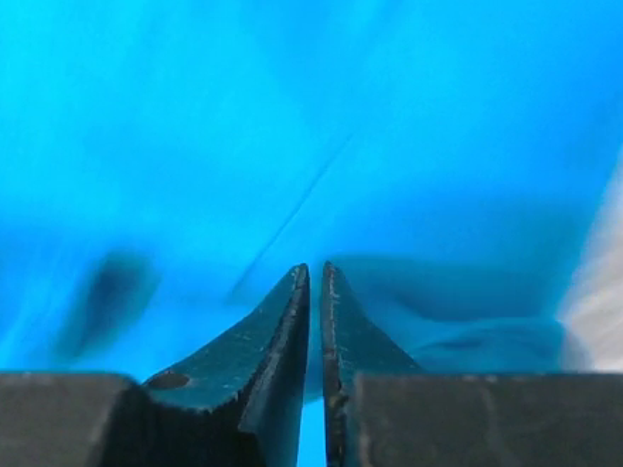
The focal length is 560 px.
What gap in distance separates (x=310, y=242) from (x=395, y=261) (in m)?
0.026

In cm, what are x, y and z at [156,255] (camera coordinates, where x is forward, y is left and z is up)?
(18.2, 5.0, -0.7)

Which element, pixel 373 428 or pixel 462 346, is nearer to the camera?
pixel 373 428

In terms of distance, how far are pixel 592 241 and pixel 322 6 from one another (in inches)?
3.90

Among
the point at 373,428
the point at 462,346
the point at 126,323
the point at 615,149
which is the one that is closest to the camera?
the point at 373,428

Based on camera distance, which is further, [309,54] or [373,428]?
[309,54]

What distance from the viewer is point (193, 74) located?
0.162 meters

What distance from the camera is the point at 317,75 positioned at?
15.4cm

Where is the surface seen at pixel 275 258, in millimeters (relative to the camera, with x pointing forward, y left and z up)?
(172, 11, -7)

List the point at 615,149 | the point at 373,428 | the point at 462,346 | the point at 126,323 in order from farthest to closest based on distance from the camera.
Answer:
the point at 126,323 > the point at 462,346 > the point at 615,149 > the point at 373,428

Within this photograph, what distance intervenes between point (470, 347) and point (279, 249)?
0.210ft

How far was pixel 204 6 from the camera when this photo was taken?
156mm

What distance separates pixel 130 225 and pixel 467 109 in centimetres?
11.0

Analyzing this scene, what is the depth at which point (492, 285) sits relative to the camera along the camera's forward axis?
16.0 cm

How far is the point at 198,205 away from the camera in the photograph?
0.567 feet

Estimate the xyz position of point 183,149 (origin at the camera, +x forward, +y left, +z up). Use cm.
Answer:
(16.9, 3.9, 2.6)

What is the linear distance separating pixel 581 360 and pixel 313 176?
9.6 cm

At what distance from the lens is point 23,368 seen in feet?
0.676

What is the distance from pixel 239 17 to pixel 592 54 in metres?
0.095

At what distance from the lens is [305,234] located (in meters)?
0.167

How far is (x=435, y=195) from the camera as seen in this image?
0.155 metres

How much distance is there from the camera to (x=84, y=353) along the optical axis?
0.654ft

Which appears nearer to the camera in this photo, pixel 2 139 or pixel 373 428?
pixel 373 428
